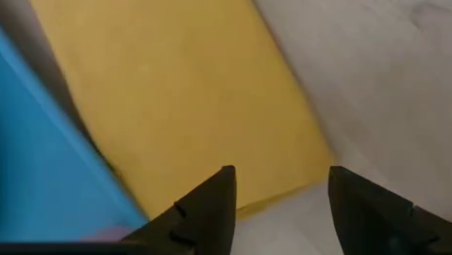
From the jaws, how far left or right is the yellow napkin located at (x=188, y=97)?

1.6 in to the left

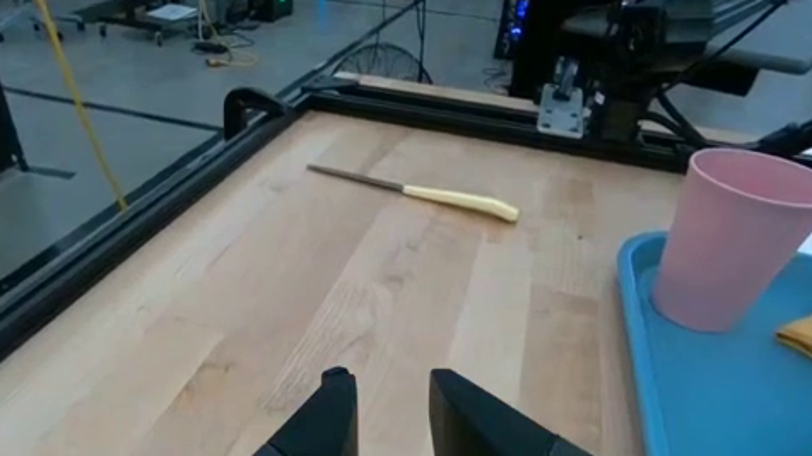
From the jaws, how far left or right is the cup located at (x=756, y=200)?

9.1 in to the right

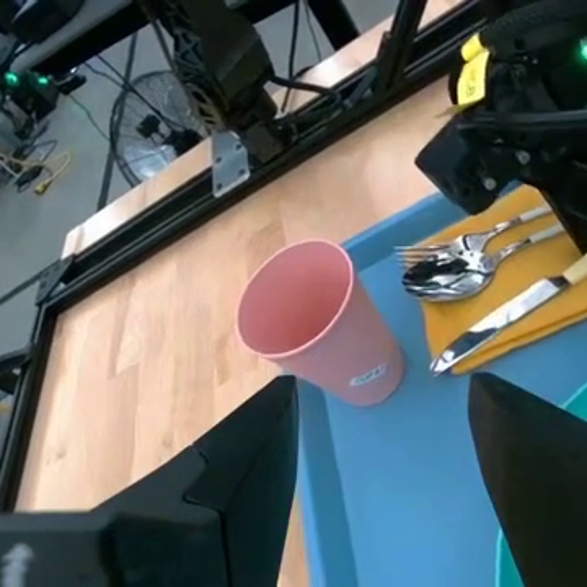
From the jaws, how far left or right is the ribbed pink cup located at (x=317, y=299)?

0.8 in to the left

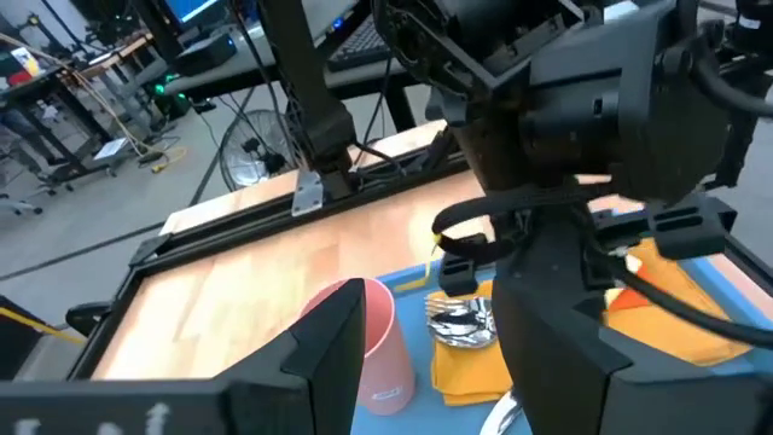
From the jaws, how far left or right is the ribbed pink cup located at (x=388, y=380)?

0.5 in to the left

